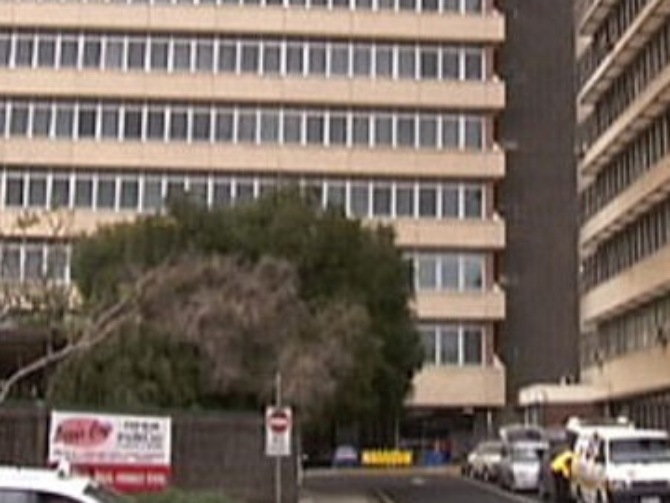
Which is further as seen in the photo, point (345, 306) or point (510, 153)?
point (510, 153)

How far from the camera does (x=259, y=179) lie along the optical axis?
6984 cm

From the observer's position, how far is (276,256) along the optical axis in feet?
133

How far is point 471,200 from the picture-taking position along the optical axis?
71.4m

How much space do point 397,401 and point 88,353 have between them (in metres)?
17.6

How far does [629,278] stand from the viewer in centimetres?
6443

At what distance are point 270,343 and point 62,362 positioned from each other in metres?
4.18

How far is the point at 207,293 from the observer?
108 feet

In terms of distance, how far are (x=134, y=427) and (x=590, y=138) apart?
47.0 meters

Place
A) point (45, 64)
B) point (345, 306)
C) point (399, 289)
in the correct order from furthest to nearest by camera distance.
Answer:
point (45, 64) > point (399, 289) > point (345, 306)

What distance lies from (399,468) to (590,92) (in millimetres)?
19871

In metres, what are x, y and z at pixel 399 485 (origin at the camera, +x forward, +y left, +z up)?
(53.91, -2.19, -7.91)

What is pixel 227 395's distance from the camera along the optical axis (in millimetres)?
33097

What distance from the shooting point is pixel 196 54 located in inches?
2767

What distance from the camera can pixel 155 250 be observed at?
132ft

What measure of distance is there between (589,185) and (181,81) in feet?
63.0

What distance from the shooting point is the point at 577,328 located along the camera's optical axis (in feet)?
252

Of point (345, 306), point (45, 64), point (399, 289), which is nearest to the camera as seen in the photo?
point (345, 306)

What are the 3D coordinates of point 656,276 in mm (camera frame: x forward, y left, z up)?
(59886, -12282, -981)

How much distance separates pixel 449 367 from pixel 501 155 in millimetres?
9896

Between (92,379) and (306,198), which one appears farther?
(306,198)

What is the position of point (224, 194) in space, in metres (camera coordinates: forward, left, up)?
(69.25, 4.77, 2.47)

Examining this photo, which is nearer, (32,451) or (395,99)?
(32,451)
